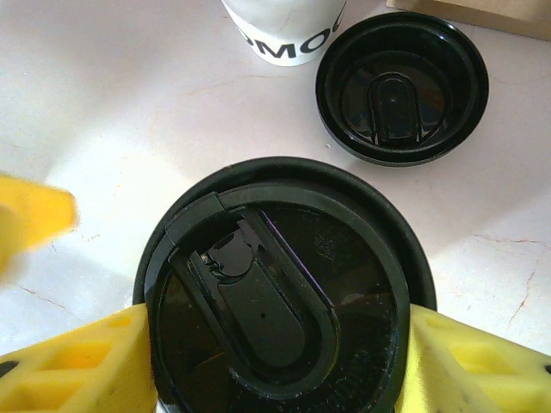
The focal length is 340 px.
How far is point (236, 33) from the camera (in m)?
0.220
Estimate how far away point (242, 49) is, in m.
0.219
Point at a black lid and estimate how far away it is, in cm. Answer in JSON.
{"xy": [402, 88], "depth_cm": 19.5}
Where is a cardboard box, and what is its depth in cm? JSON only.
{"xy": [527, 17], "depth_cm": 18.1}
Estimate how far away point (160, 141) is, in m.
0.223
